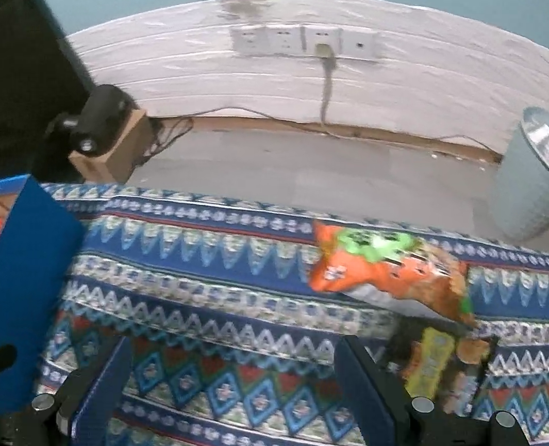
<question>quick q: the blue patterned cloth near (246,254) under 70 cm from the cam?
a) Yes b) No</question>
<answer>a</answer>
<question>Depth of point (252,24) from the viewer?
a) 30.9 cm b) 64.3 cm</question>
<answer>b</answer>
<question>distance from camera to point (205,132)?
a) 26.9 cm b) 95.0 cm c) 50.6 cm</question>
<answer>b</answer>
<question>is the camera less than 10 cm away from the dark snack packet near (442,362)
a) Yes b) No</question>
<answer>b</answer>
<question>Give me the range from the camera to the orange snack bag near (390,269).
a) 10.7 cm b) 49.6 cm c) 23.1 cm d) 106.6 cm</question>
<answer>c</answer>
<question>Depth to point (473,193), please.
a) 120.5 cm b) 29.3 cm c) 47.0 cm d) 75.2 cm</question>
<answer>d</answer>
